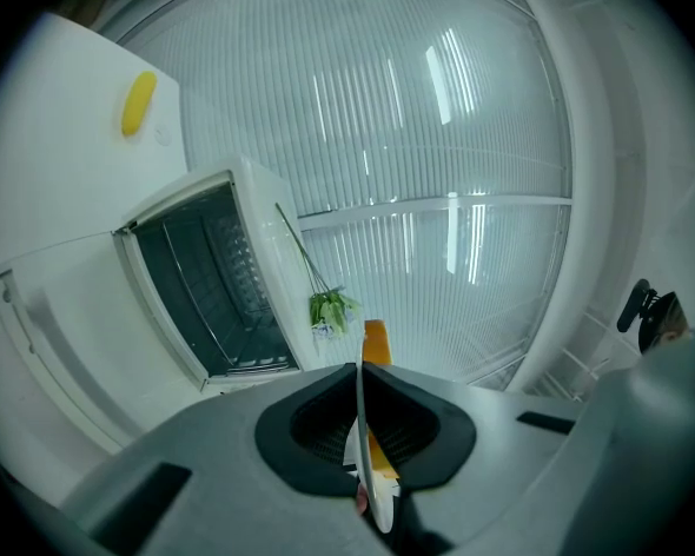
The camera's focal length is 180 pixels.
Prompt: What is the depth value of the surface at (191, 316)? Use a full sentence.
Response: Relative to the camera, the surface at (191, 316) sits at a depth of 30.3 cm.

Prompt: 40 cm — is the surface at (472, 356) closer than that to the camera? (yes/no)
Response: No

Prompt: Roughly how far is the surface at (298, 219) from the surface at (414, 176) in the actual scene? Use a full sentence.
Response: Measured in 3D, the distance from the surface at (298, 219) to the surface at (414, 176) is 34.4 cm.

